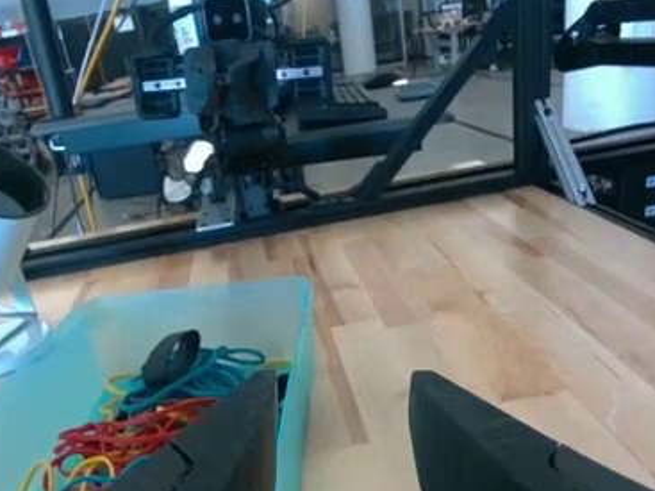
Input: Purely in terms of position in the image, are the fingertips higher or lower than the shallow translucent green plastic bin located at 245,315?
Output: The fingertips are lower in the image.
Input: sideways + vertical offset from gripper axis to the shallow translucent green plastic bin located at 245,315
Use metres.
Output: The in-plane displacement from the gripper axis to the shallow translucent green plastic bin located at 245,315 amounts to 0.044 metres left and 0.098 metres down.
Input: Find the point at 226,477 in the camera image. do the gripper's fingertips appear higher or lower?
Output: The gripper's fingertips are higher in the camera image.
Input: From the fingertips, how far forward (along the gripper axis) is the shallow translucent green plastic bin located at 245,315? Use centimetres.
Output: The gripper's remaining advance to be level with the shallow translucent green plastic bin located at 245,315 is 28.3 centimetres.
